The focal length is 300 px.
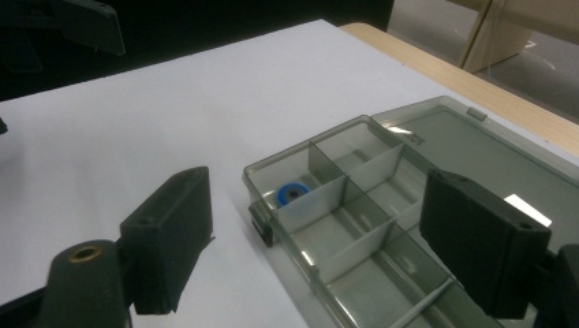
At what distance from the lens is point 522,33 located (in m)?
1.622

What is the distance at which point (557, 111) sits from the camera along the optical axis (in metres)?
1.359

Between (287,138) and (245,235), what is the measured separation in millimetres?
124

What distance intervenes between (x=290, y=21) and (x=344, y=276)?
2.603ft

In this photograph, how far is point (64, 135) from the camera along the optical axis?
1.085 ft

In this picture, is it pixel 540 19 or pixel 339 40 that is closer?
pixel 339 40

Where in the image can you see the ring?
[294,192]

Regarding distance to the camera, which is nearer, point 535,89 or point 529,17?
point 529,17

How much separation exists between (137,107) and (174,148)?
0.099 m

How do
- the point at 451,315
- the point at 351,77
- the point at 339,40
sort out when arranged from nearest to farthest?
the point at 451,315 → the point at 351,77 → the point at 339,40

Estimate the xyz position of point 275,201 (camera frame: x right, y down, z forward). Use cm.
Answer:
(-1.2, 3.3, 26.0)

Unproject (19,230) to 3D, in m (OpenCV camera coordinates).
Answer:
(-0.225, 0.055, 0.246)

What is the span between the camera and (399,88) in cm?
38.9

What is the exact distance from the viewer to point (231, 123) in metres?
0.342

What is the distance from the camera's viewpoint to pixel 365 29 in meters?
0.565

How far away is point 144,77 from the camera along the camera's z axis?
41.6 centimetres

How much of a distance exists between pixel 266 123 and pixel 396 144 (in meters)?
0.147

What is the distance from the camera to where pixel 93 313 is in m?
0.045
